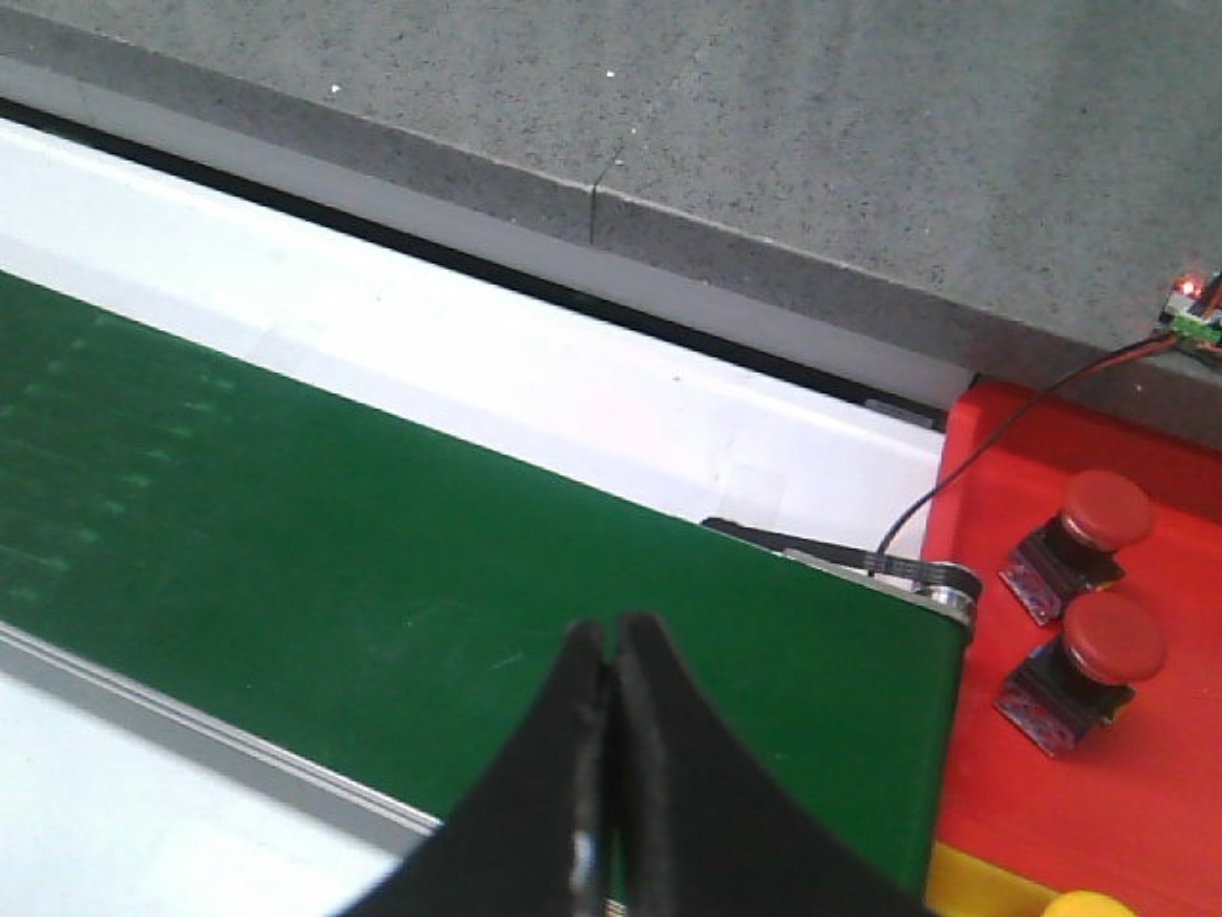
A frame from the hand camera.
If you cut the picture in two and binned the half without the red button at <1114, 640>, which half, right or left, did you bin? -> left
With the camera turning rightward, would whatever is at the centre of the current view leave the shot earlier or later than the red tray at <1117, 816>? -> earlier
